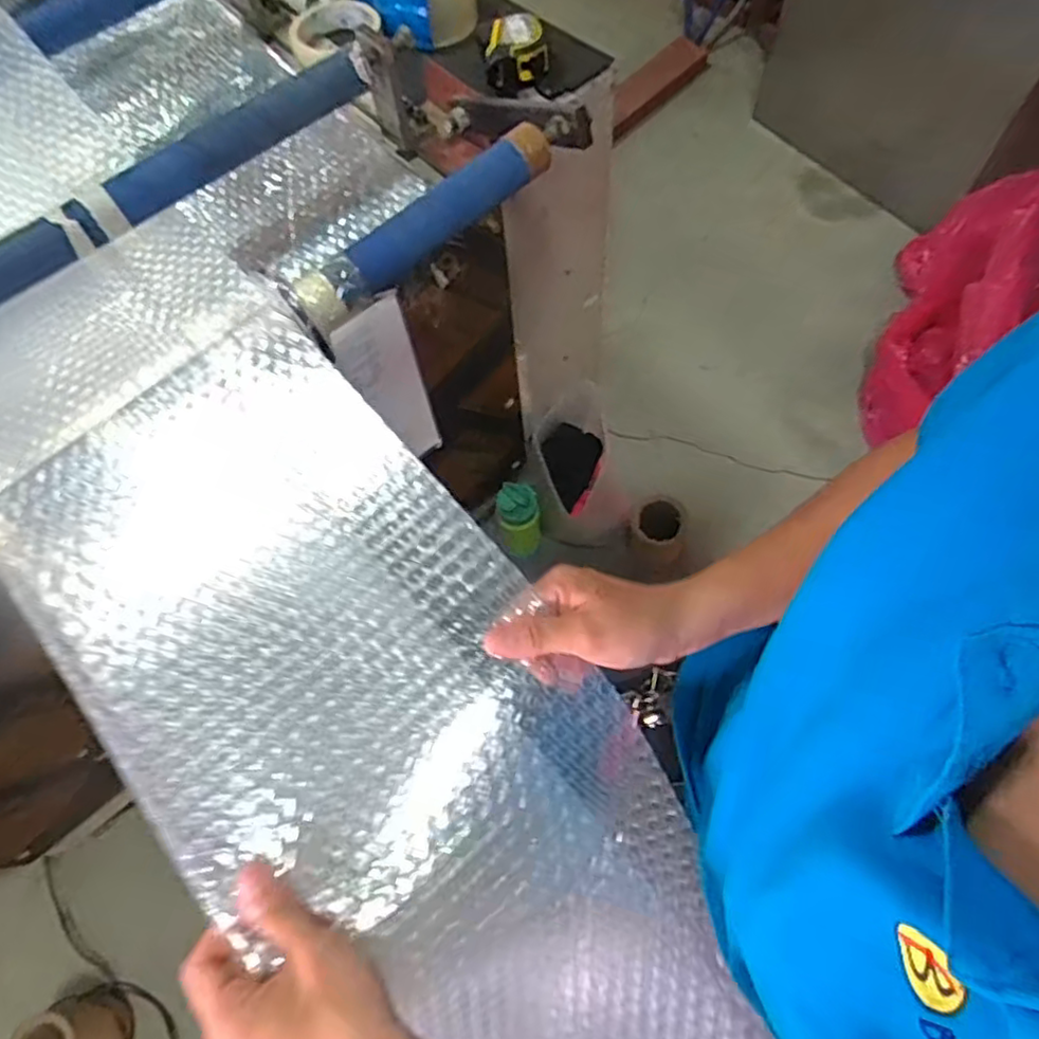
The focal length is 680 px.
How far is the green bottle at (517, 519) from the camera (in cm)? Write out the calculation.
Edges: (517, 481), (521, 557)
Real span: about 13.3 cm
Span in pixels = sqrt((521 - 517)^2 + (557 - 481)^2) = 76 px
Distance = focal length * real span / span in pixels = 680 * 13.3 / 76 = 119.0 cm
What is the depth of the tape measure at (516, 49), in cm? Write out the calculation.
Edges: (515, 12), (515, 96)
Real span: about 8.4 cm
Span in pixels = 96 - 12 = 84 px
Distance = focal length * real span / span in pixels = 680 * 8.4 / 84 = 68.0 cm
